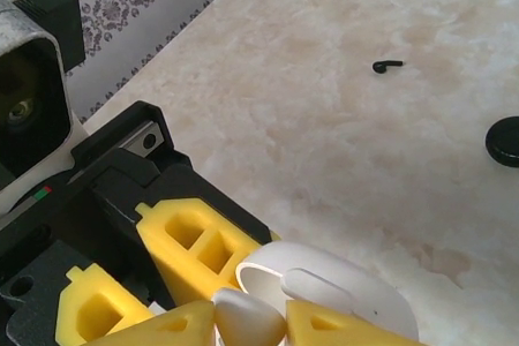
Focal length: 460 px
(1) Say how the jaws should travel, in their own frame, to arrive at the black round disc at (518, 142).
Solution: 23.2 cm right, then 8.7 cm down, then 28.0 cm forward
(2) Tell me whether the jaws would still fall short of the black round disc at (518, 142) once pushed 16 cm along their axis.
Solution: yes
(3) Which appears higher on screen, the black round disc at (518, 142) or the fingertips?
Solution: the black round disc at (518, 142)
